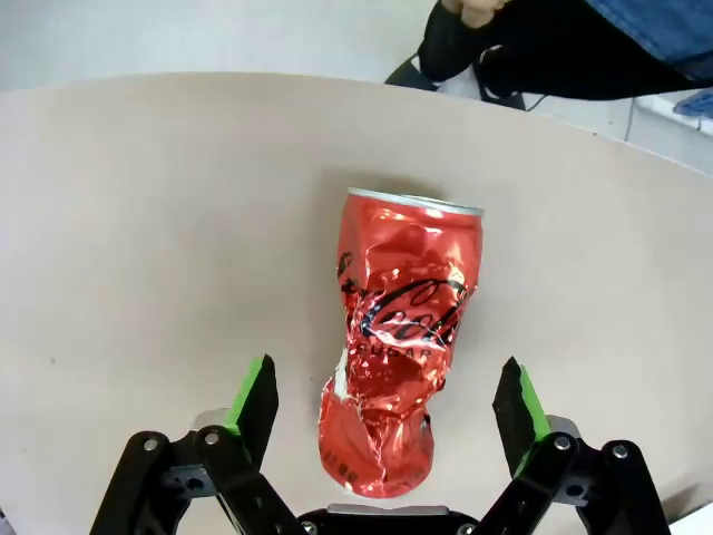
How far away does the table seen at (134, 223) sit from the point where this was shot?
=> About 164 millimeters
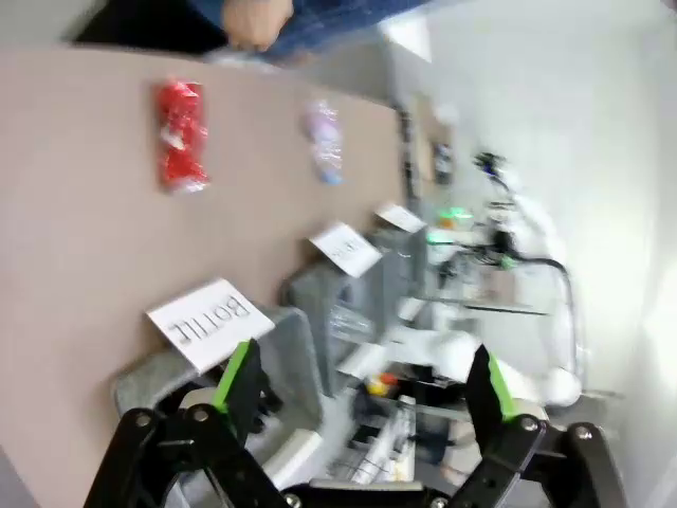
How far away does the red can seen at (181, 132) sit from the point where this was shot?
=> About 393 millimeters
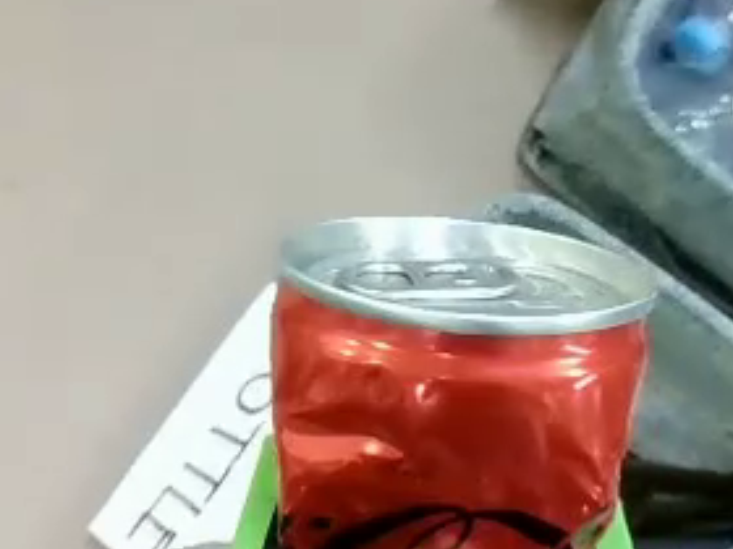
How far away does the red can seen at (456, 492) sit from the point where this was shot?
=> About 119 millimeters
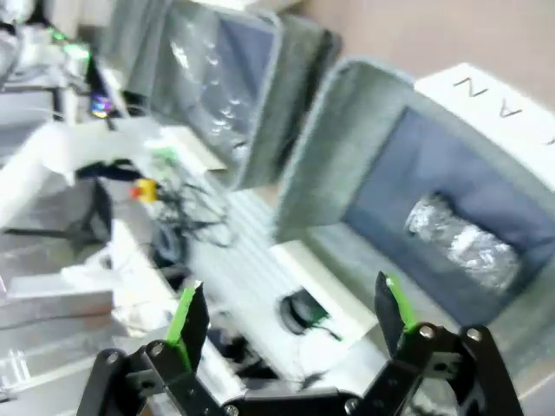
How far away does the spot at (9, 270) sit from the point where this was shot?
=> About 2598 millimeters
